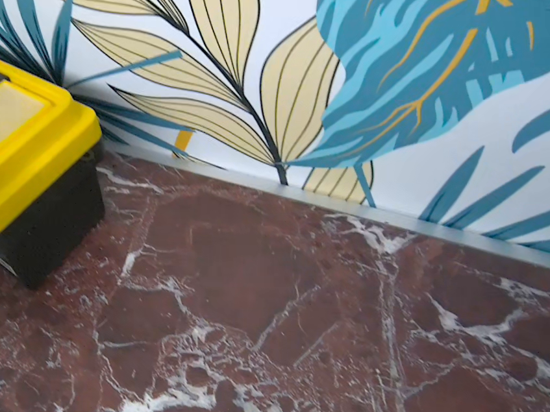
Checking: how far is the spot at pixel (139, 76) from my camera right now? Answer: Roughly 0.572 m from the viewpoint.
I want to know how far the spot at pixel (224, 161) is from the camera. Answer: Somewhere near 0.635 m.
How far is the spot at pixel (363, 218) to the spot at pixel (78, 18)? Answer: Roughly 0.430 m.
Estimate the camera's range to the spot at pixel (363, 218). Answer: The depth is 0.593 m.
